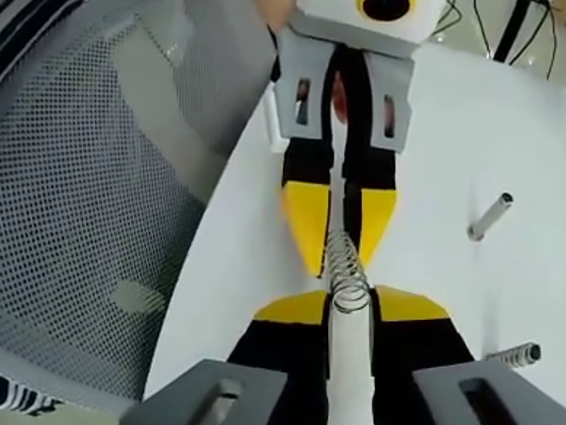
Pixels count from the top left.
How far do you reckon pixel (194,15) is from pixel (194,333) (centimeters)?
Somewhere around 28.6 centimetres.
Where along the depth axis is pixel (298,47), counting from the camera (centimeters)?
15.0 centimetres from the camera.
Pixel (194,15) is how far from the camera (centimeters)?
Roughly 25.8 centimetres from the viewpoint.
Judging from the image, how far is pixel (299,88) from pixel (298,47) (centimeters)?
It comes to 2.3 centimetres.
Okay, pixel (194,333) versus pixel (212,85): which one's closer to the camera?
The nearer one is pixel (194,333).
